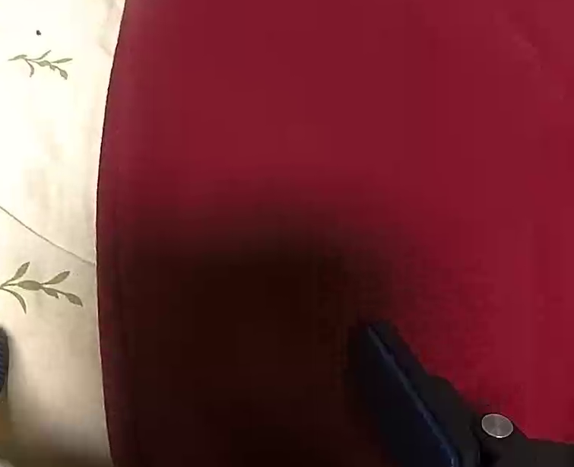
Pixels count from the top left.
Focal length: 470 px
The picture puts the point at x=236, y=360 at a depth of 11.3 centimeters.
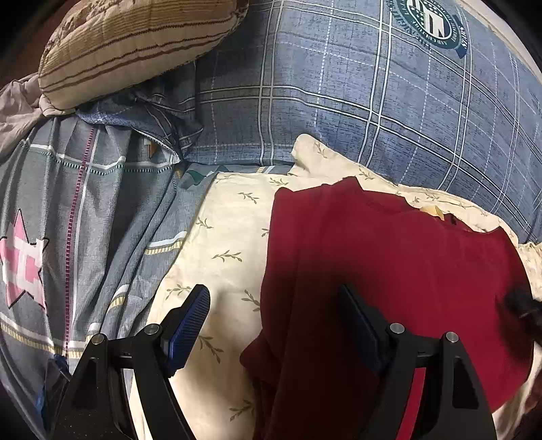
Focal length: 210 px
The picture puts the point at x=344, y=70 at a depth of 19.2 centimeters.
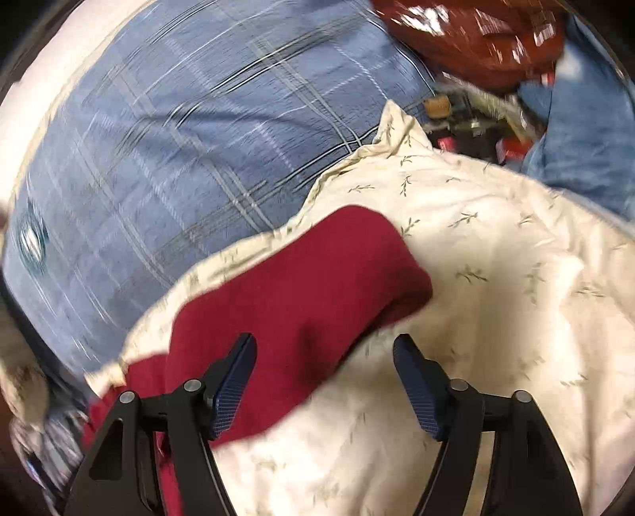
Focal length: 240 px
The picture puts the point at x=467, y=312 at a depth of 13.3 centimeters.
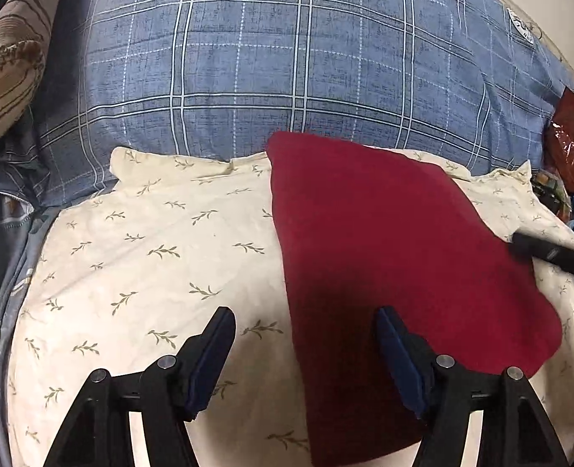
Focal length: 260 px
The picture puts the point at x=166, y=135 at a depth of 27.6 centimeters.
